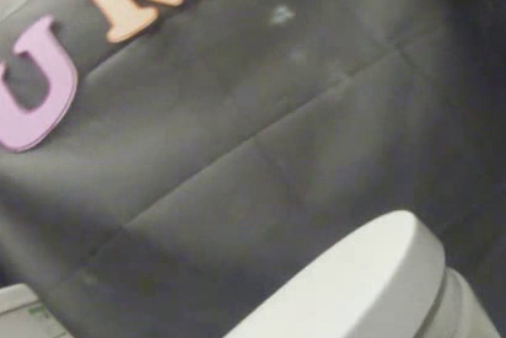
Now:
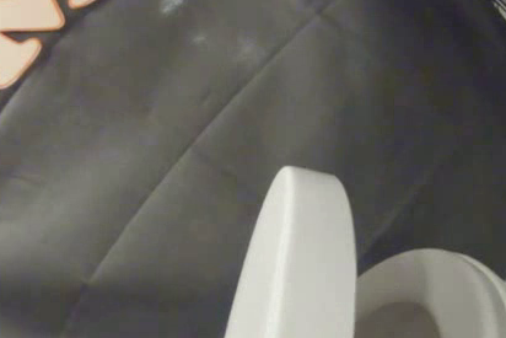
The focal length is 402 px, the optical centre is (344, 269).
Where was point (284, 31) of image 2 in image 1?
[368, 59]
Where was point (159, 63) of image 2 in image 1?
[251, 59]
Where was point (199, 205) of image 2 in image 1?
[242, 191]
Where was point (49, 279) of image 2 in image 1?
[87, 217]
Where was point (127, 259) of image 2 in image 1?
[161, 220]
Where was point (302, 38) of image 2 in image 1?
[382, 70]
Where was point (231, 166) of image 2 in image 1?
[282, 165]
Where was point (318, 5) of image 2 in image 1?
[405, 43]
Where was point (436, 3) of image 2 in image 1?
out of view
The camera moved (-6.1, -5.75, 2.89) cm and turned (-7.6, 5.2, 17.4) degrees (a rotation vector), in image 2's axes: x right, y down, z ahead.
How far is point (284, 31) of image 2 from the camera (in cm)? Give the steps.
In image 1: (368, 59)
Lens distortion: too large to triangulate
Depth by eye ~ 57.3 cm
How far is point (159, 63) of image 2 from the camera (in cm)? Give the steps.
In image 1: (251, 59)
Lens distortion: too large to triangulate
Depth by eye ~ 54.7 cm
